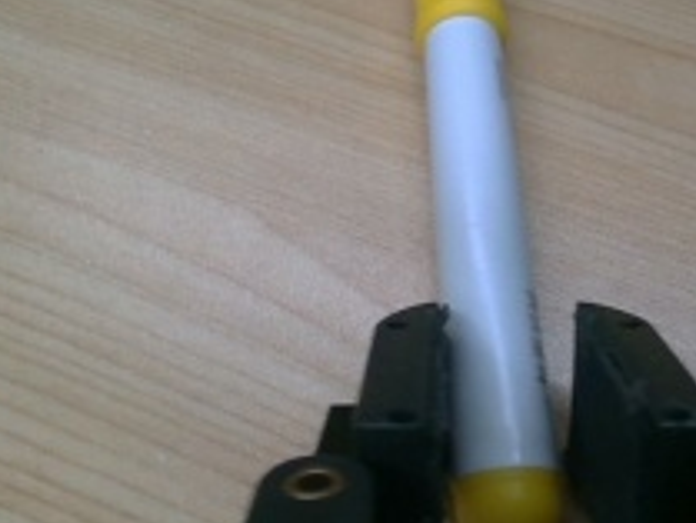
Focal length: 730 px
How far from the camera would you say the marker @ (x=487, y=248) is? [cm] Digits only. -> 9.6
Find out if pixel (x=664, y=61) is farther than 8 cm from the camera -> Yes.
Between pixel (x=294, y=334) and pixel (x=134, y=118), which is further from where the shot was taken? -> pixel (x=134, y=118)
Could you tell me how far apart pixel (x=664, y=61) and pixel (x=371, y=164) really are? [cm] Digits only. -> 6.3
